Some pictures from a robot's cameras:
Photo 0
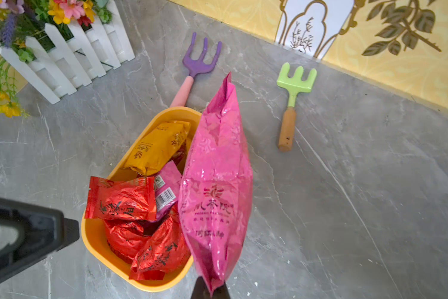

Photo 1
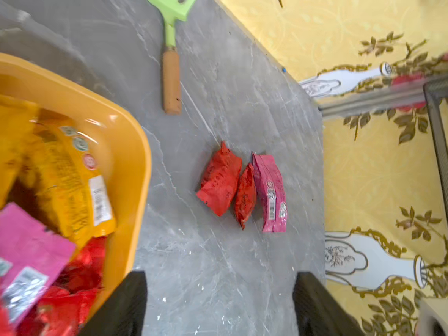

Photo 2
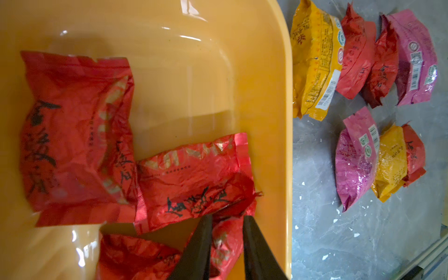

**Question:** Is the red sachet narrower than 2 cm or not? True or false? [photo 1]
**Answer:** false

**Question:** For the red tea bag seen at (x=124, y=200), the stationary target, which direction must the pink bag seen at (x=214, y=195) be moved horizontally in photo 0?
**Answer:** left

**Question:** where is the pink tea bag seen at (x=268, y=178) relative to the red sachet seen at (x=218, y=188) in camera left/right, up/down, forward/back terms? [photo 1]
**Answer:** right 9.3 cm; up 0.0 cm; forward 9.4 cm

